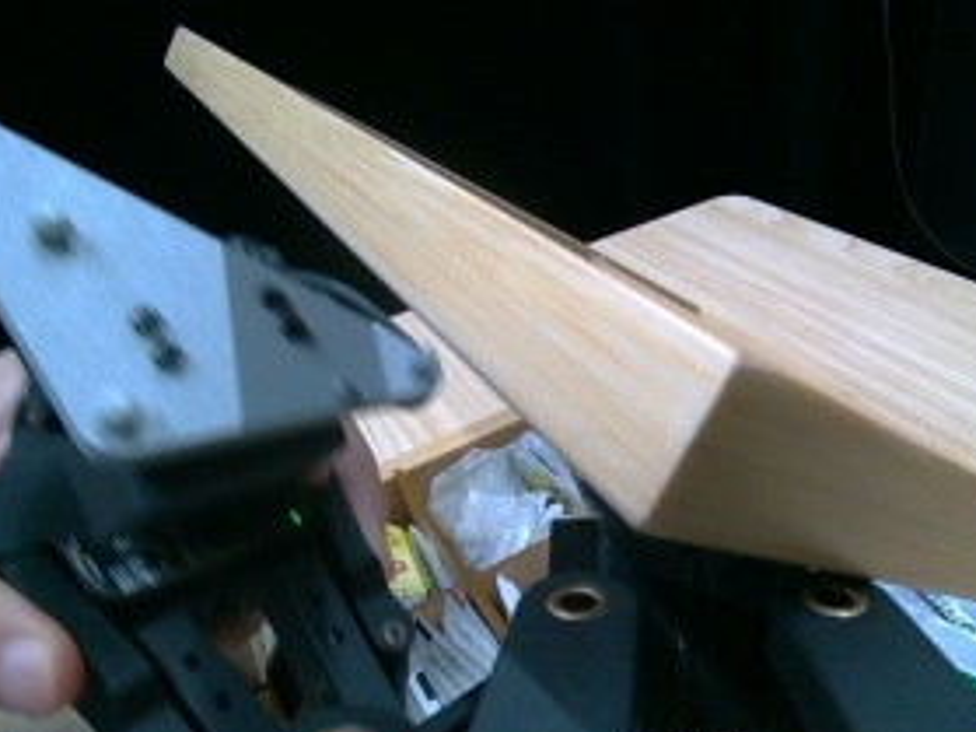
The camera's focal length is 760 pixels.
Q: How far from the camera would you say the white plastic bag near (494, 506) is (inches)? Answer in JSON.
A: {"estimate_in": 11}
